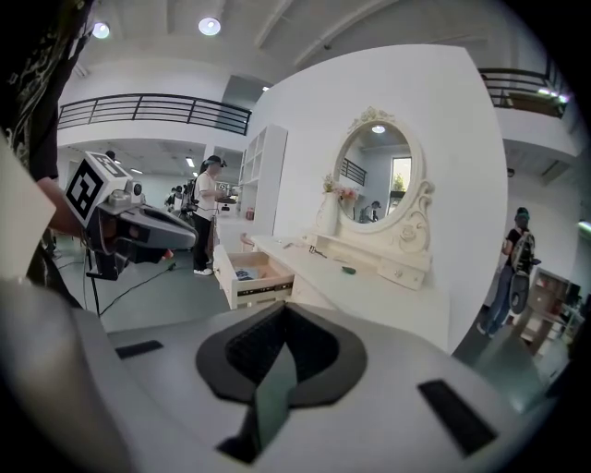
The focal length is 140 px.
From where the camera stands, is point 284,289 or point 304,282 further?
point 284,289

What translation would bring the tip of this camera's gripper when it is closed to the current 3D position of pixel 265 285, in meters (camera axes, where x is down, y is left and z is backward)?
(0.124, 0.079, -0.383)

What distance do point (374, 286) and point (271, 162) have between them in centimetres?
145.8

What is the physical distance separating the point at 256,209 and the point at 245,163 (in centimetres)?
97.0

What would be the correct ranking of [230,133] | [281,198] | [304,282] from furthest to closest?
1. [230,133]
2. [281,198]
3. [304,282]

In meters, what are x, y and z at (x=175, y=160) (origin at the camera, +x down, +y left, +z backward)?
(-2.196, 3.245, -3.058)

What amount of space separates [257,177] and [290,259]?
1190 millimetres

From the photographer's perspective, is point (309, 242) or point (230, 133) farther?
point (230, 133)

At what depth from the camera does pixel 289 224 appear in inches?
51.59

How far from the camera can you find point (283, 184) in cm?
142.5

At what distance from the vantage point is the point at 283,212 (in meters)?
1.430

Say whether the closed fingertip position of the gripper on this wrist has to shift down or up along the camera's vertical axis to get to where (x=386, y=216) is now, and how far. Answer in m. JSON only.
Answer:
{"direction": "up", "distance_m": 0.146}

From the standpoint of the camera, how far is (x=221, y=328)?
0.064 metres

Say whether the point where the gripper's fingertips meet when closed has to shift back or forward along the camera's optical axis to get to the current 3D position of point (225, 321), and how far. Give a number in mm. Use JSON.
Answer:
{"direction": "back", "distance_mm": 34}

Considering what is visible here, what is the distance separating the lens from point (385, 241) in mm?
576

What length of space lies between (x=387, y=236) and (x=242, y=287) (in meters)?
0.647

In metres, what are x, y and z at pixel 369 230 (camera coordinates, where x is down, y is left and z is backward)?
(-0.030, -0.403, -0.638)

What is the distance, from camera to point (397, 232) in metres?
0.528

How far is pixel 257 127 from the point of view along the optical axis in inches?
93.13

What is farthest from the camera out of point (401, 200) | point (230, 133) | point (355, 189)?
point (230, 133)

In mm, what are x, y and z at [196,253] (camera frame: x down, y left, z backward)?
(219, 1194, -1603)

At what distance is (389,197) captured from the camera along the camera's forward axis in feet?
1.894

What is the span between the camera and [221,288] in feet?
4.690

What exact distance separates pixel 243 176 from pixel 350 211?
1.677m

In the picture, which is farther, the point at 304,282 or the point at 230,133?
the point at 230,133

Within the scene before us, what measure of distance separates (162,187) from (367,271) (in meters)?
4.944

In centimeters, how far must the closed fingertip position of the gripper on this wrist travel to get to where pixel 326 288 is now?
30.6
